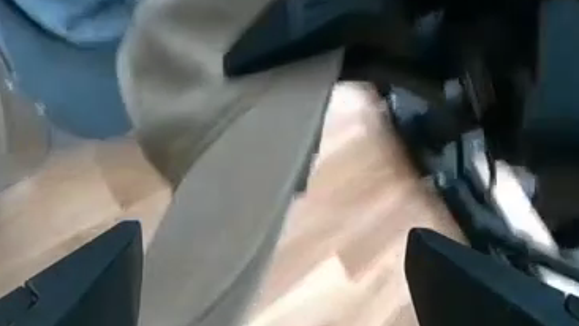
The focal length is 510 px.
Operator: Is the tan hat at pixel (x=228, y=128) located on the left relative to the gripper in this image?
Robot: yes
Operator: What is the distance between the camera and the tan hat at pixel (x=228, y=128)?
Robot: 19.4 cm
